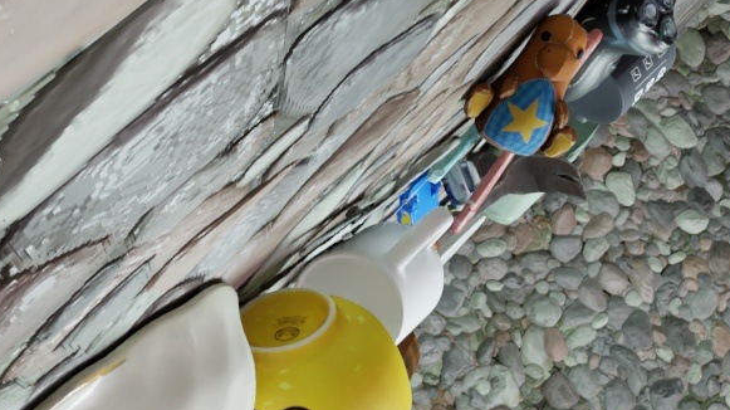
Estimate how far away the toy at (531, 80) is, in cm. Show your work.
Edges: (552, 15), (552, 157)
True size parallel to the image plane: about 8.7 cm
Size in the image = 157 - 15 = 142 px
Focal length: about 1150 px
Distance from the camera = focal length * true size / size in the image = 1150 * 8.7 / 142 = 70.5 cm
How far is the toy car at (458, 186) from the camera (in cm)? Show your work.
Edges: (472, 160), (445, 204)
True size parallel to the image plane: about 3.8 cm
Size in the image = sqrt((472 - 445)^2 + (204 - 160)^2) = 52 px
Distance from the camera = focal length * true size / size in the image = 1150 * 3.8 / 52 = 84.0 cm
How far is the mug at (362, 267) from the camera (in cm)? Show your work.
Edges: (448, 211), (384, 327)
True size parallel to the image plane: about 8.5 cm
Size in the image = sqrt((448 - 384)^2 + (327 - 211)^2) = 132 px
Distance from the camera = focal length * true size / size in the image = 1150 * 8.5 / 132 = 74.1 cm
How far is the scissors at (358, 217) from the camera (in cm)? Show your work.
Edges: (247, 285), (476, 134)
True size parallel to the image plane: about 16.0 cm
Size in the image = sqrt((476 - 247)^2 + (285 - 134)^2) = 274 px
Distance from the camera = focal length * true size / size in the image = 1150 * 16.0 / 274 = 67.2 cm
